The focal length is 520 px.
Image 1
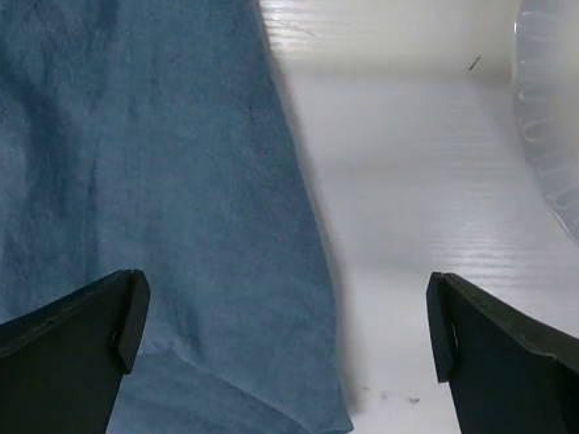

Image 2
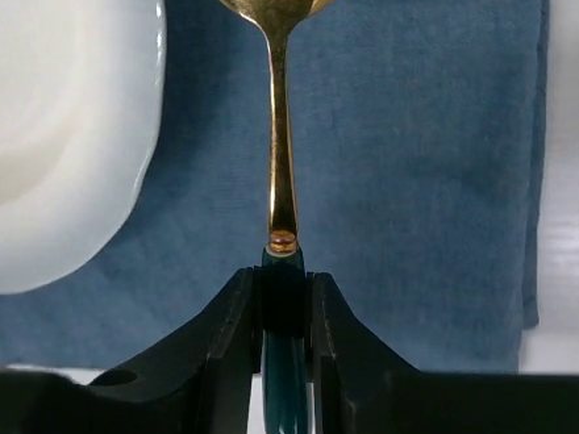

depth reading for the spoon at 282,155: 14 cm
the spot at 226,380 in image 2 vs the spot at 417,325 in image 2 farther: the spot at 417,325 in image 2
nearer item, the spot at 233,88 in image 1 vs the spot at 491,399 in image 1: the spot at 491,399 in image 1
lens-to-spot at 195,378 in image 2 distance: 7 cm
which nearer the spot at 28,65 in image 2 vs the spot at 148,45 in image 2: the spot at 148,45 in image 2
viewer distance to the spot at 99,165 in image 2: 17 cm
